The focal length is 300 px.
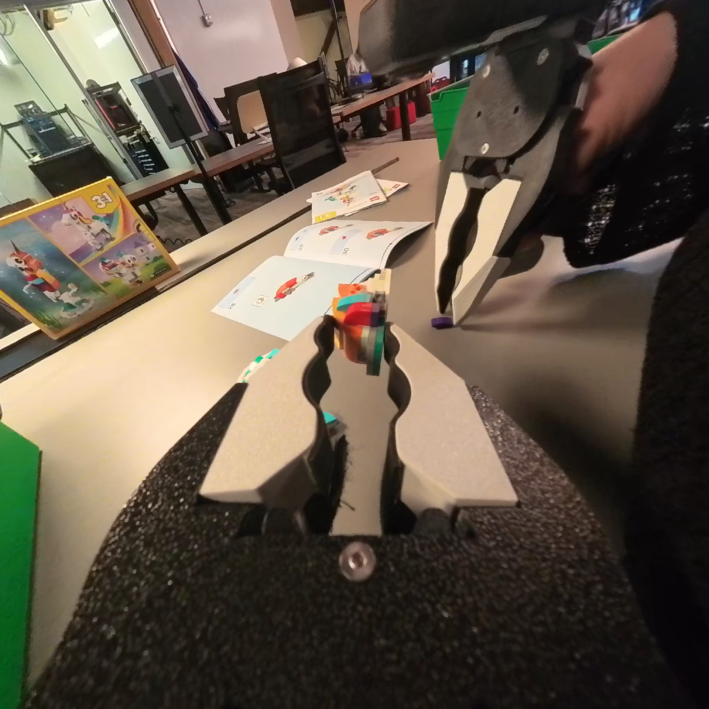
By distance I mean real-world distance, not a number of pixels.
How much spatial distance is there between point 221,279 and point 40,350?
25.7 cm

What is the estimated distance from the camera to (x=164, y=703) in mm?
37

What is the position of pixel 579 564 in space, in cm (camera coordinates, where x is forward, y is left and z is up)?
(5.3, -4.0, -3.7)

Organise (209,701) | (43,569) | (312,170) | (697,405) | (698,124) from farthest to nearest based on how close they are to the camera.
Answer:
(312,170) → (43,569) → (698,124) → (697,405) → (209,701)

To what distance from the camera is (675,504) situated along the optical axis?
0.401 ft

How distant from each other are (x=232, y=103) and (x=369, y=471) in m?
2.81

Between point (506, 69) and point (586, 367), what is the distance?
0.579ft

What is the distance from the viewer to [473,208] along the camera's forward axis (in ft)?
0.68

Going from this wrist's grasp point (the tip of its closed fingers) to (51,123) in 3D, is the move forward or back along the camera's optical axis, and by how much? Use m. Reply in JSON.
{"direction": "forward", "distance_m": 4.038}

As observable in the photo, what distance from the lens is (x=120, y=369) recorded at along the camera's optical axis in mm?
321

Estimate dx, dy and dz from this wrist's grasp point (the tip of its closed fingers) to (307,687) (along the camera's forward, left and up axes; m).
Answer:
(-0.114, 0.006, -0.057)

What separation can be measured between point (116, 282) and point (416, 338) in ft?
1.49

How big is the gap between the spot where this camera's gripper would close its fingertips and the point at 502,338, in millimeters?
127

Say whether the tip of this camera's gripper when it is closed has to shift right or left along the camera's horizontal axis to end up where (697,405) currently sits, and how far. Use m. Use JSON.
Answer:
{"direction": "right", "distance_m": 0.151}

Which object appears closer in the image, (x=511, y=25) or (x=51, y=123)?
(x=511, y=25)

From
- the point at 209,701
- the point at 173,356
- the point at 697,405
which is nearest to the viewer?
the point at 209,701

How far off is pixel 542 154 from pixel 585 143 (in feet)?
0.11

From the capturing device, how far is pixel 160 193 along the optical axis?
2.16 m

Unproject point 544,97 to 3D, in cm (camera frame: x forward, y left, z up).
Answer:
(14.5, -9.3, 12.5)

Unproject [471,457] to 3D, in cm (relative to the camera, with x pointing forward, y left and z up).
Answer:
(7.2, -2.8, -2.5)

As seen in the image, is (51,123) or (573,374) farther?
(51,123)

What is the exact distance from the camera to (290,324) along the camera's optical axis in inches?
11.69

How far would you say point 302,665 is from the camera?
40mm

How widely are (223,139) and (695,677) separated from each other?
18.427 ft

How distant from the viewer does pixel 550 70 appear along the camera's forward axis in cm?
14.2

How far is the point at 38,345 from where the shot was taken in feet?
1.37

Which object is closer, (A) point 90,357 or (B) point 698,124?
(B) point 698,124
